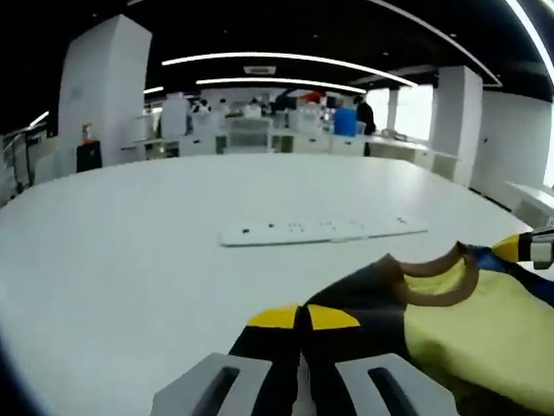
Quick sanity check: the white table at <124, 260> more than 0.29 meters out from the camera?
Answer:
no
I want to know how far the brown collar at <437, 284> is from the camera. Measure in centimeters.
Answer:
Maybe 15.4 centimeters.
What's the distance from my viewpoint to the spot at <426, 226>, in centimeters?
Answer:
27.7 centimeters, roughly.
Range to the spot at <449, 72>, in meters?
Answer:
Roughly 2.471 meters from the viewpoint.
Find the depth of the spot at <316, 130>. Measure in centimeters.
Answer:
Around 216.0 centimeters.
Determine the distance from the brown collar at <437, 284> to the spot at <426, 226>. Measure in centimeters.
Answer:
Just about 15.5 centimeters.
